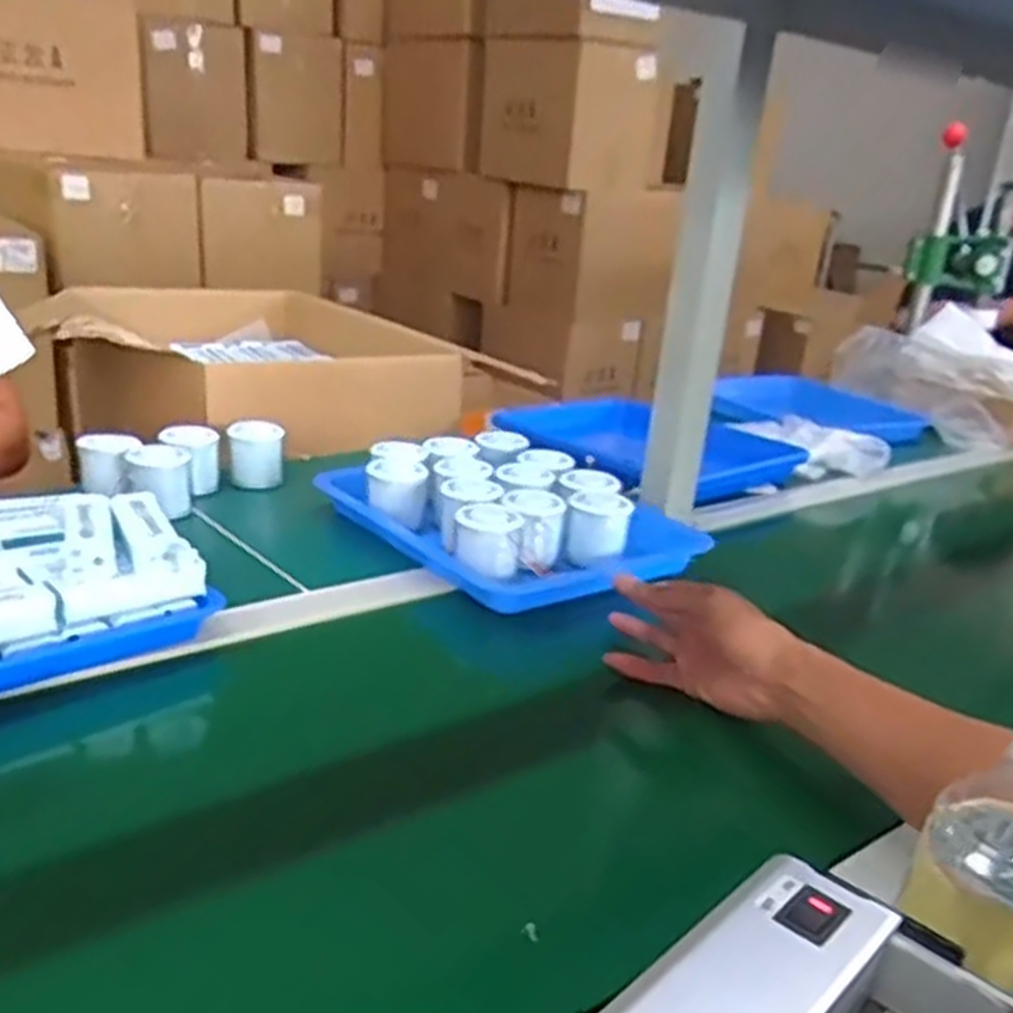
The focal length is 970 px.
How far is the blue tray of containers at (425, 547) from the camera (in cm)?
91.0
